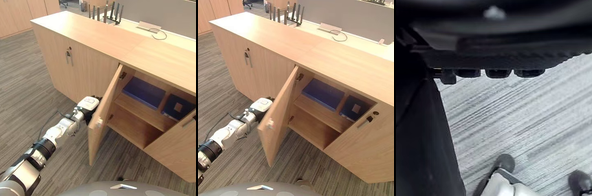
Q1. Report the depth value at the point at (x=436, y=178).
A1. Depth: 64 mm.

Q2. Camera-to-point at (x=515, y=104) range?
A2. 638 mm, roughly.

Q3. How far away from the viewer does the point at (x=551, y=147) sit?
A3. Close to 602 mm.

